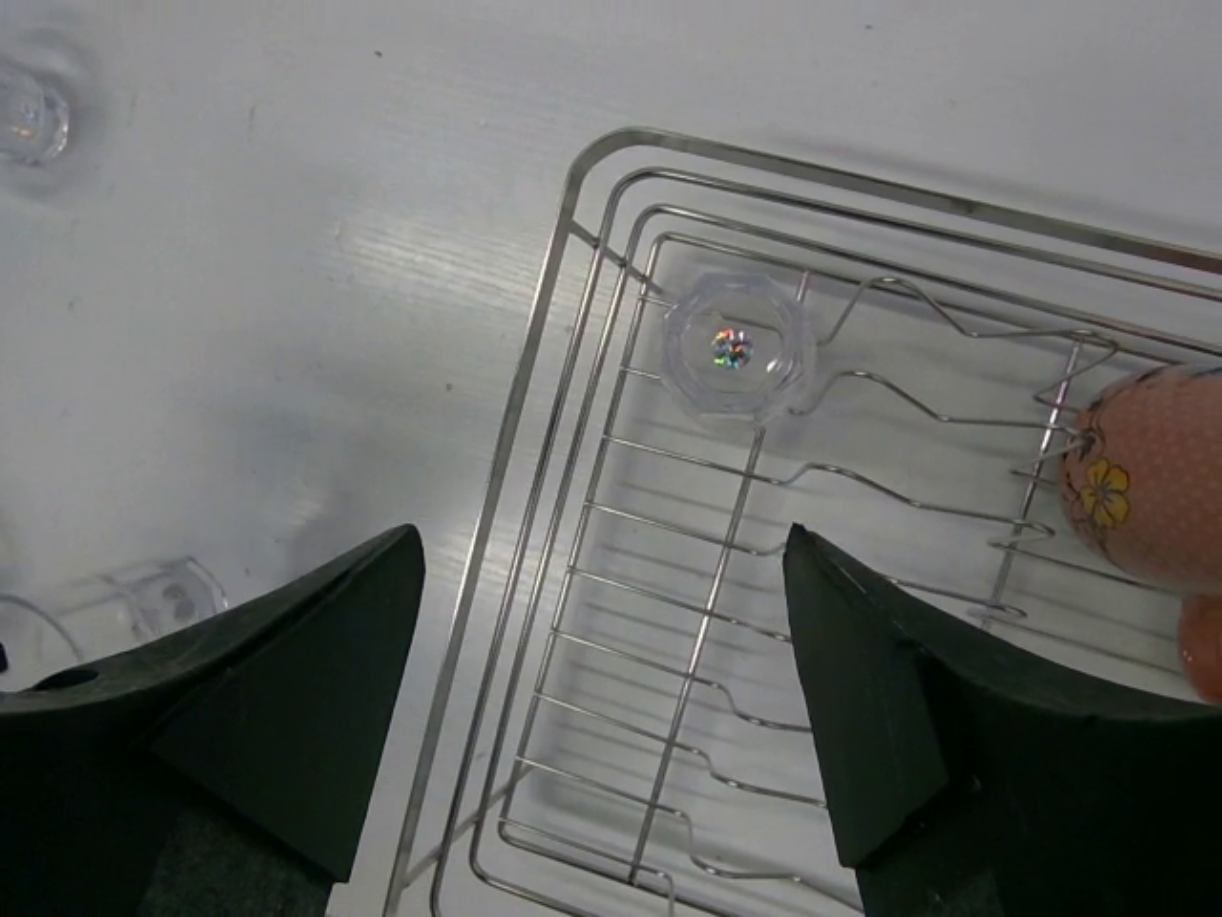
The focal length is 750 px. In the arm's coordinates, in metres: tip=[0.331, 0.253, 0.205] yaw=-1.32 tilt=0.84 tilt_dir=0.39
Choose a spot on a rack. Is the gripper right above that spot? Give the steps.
Rack: at (642, 782)
Where the gripper would land: (687, 474)
Offset right in the image ≈ -0.021 m
Offset up in the image ≈ -0.147 m
Image right, in the arm's axes = (cos(yaw), sin(yaw)) = (cos(-1.32), sin(-1.32)) = (0.248, -0.969)
Image up, in the arm's axes = (-sin(yaw), cos(yaw)) = (0.969, 0.248)
Move = offset right × image right + offset up × image up = -0.021 × (0.248, -0.969) + (-0.147) × (0.969, 0.248) = (-0.148, -0.016) m
Goal = tip + move = (0.331, 0.253) + (-0.148, -0.016) = (0.183, 0.237) m
Length of the move = √((-0.148)² + (-0.016)²) = 0.149 m
Lined up (within 0.02 m)? 0.149 ≥ 0.02, so no
